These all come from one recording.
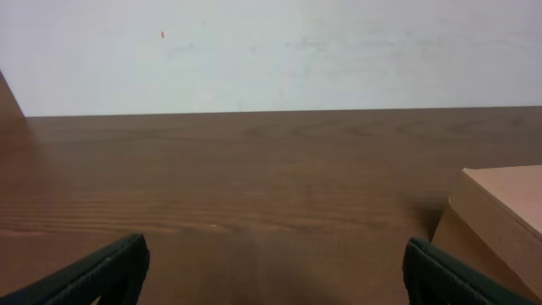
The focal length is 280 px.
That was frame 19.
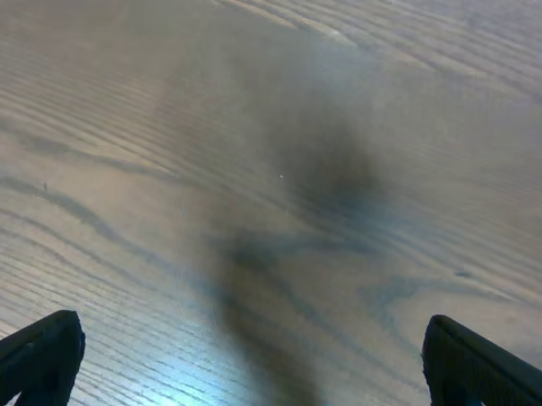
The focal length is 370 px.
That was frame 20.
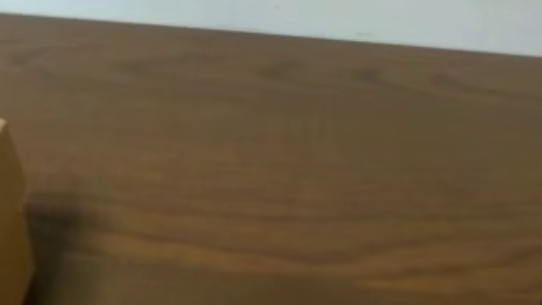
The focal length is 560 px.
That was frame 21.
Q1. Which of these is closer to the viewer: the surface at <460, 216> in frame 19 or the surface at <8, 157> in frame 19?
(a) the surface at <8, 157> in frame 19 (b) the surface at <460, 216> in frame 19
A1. (b) the surface at <460, 216> in frame 19

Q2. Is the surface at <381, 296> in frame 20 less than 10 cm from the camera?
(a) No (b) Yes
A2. (a) No

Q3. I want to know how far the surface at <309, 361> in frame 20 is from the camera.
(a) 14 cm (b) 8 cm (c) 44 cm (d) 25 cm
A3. (d) 25 cm

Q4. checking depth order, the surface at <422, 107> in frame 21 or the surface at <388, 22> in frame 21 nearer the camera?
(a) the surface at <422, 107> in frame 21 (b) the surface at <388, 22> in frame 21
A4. (a) the surface at <422, 107> in frame 21

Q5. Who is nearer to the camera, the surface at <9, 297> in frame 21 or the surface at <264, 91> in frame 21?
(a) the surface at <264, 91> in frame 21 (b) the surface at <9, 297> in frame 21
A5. (b) the surface at <9, 297> in frame 21

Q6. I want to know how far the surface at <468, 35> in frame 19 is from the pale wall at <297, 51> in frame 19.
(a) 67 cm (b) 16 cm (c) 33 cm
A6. (c) 33 cm

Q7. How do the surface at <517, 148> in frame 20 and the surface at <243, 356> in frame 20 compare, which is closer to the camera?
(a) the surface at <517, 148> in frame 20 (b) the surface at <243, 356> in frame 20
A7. (b) the surface at <243, 356> in frame 20

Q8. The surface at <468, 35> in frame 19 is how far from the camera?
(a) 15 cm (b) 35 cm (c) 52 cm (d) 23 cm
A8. (c) 52 cm

